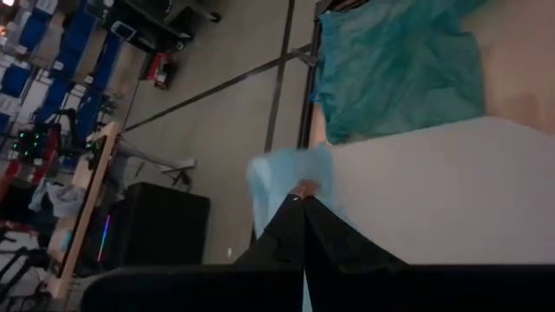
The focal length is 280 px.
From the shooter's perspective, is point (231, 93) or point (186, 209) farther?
point (231, 93)

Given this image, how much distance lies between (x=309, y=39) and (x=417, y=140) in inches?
72.43

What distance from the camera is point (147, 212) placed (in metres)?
1.862

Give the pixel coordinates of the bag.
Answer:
(282, 177)

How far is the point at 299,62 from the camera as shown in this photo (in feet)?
6.691

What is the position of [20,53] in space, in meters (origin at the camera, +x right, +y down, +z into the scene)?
(-3.638, -1.481, 3.907)

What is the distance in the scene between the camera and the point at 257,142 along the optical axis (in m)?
2.091

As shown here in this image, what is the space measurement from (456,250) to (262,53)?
2336 millimetres

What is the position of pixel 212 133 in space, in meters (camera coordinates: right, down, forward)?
(-0.615, -0.226, 2.563)

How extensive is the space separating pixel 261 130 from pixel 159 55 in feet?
8.149

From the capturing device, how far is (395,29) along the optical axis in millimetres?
503

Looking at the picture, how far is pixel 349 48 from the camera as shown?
1.884 ft

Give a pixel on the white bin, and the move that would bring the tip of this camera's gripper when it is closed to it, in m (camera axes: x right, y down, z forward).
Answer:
(434, 199), offset (0.197, 0.036, 0.265)

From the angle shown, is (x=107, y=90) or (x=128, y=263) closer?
(x=128, y=263)

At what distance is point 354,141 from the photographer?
1.608ft

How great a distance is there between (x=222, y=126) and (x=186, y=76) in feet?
4.231

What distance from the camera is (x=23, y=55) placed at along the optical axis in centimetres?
392.9

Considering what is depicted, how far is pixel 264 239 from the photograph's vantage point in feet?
0.227

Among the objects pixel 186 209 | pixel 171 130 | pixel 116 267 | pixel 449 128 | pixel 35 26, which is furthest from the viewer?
pixel 35 26
